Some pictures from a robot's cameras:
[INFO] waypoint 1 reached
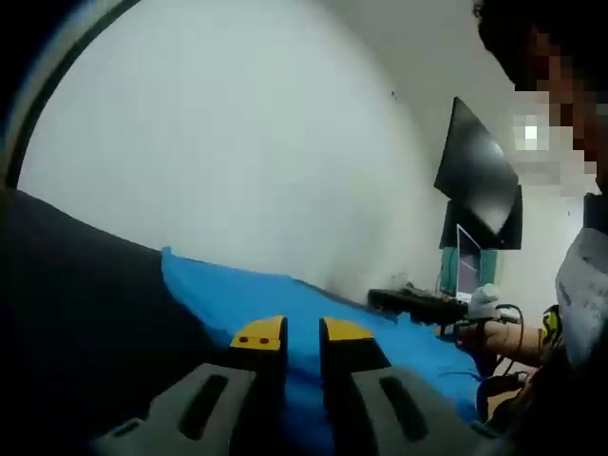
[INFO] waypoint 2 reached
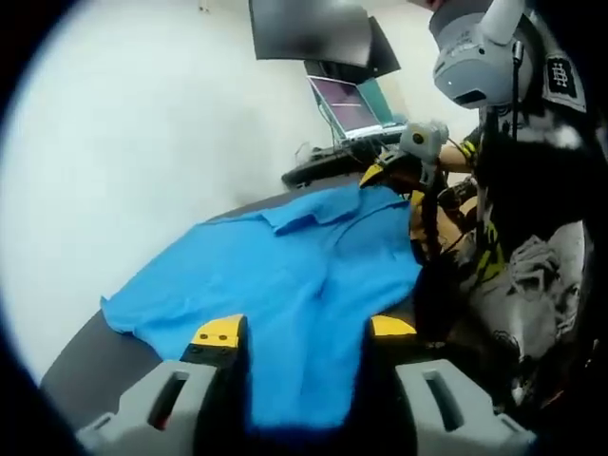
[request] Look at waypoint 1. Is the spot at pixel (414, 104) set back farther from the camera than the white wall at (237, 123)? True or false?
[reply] true
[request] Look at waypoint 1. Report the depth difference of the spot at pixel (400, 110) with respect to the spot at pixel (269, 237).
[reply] By about 63 centimetres.
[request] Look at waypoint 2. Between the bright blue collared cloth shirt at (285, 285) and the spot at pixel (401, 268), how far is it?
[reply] Around 10 centimetres, point to point.
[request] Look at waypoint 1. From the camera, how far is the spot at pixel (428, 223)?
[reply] Approximately 202 centimetres.
